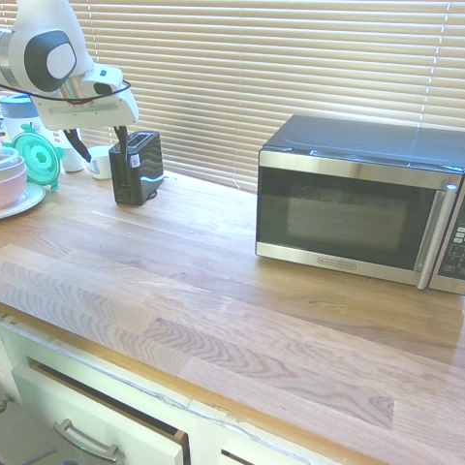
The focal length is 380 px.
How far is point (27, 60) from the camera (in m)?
0.573
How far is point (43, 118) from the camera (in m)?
0.777
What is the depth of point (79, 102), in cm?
73.8
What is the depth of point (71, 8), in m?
0.639
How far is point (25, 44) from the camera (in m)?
0.570
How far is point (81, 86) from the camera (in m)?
0.704
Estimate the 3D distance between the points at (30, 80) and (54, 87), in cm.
3.9
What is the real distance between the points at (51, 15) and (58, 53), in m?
0.062
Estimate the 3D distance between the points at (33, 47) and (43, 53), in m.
0.014
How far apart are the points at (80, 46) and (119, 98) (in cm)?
10.6
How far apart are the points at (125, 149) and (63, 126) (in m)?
0.130
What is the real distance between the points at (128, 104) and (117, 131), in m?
0.082
